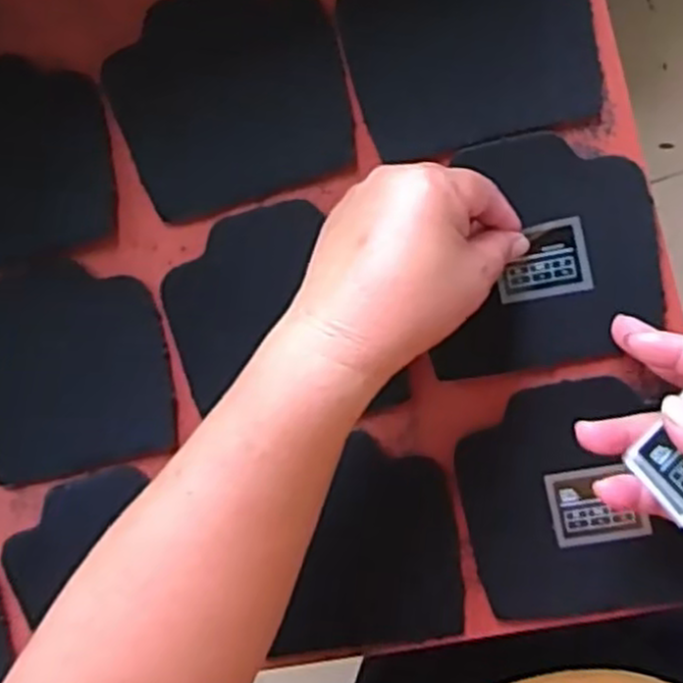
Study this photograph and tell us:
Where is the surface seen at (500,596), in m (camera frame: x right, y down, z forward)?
(0.088, 0.130, 0.437)

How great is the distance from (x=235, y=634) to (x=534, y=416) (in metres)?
0.172

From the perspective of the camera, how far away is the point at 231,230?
1.513ft

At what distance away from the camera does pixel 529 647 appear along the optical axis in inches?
23.85

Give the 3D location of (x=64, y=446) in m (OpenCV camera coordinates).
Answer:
(-0.157, 0.055, 0.506)

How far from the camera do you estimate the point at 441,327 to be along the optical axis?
338 mm

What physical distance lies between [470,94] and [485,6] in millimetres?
47

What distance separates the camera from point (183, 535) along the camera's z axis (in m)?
0.339

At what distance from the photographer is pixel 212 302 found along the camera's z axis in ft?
1.535

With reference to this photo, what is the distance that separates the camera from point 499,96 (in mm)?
386

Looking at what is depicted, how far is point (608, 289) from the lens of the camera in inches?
15.24

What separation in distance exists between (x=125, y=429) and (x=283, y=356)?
0.602ft

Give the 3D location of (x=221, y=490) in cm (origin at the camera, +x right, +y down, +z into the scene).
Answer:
(-4.5, 5.5, 33.8)

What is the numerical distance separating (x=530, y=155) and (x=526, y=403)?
0.427 feet

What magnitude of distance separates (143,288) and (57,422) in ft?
0.324

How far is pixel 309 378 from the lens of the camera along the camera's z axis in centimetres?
32.7

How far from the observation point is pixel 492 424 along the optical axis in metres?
0.421

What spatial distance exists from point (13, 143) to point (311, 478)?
0.279m
